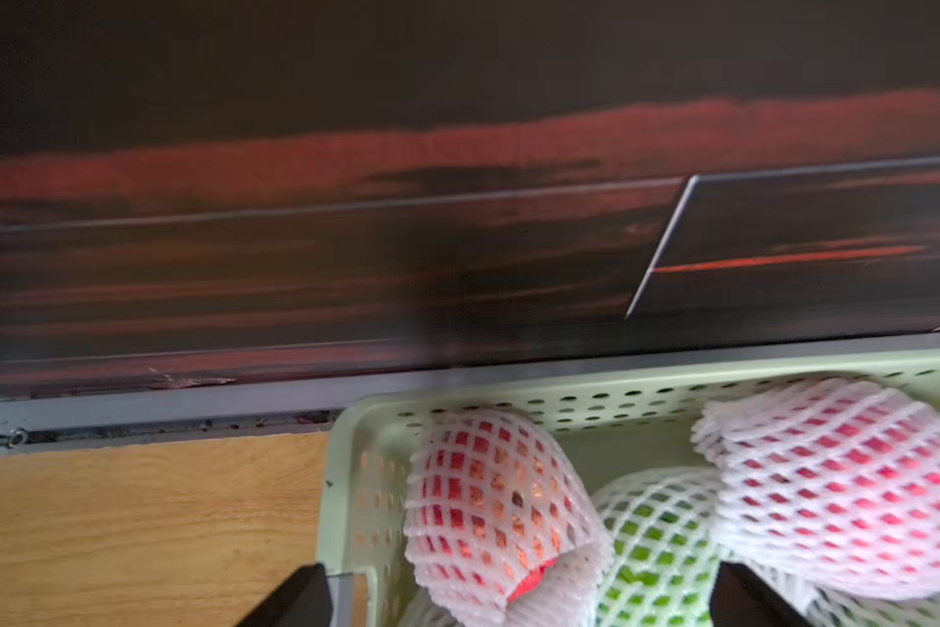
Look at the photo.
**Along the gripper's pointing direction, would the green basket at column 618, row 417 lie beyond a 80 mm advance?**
yes

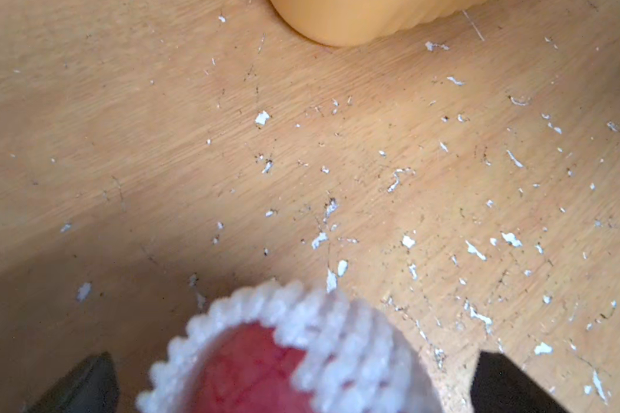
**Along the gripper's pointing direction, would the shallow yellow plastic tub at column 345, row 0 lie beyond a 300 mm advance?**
no

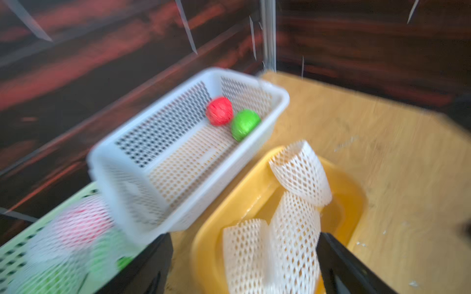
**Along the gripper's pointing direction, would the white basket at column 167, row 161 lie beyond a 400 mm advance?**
no

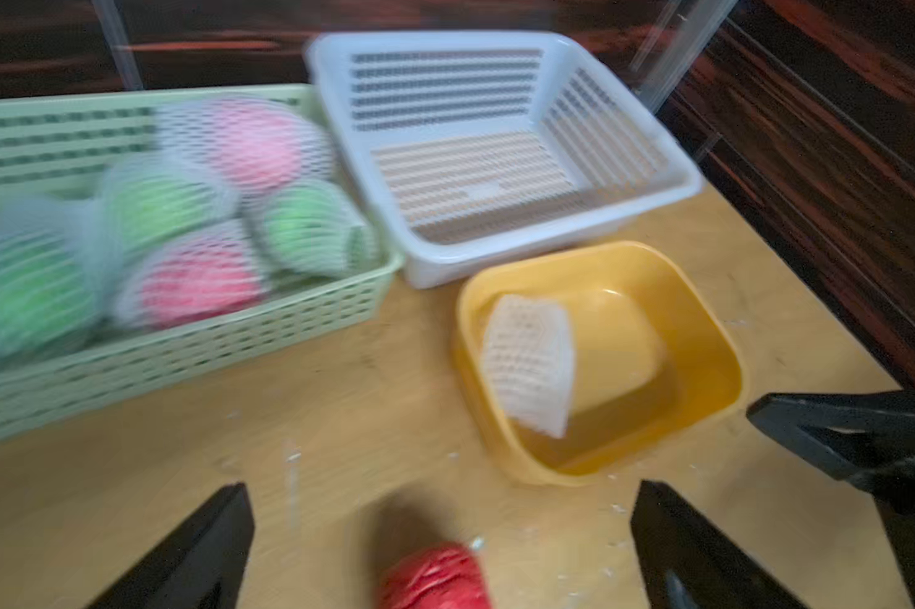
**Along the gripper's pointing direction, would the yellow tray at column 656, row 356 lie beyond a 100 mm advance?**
yes

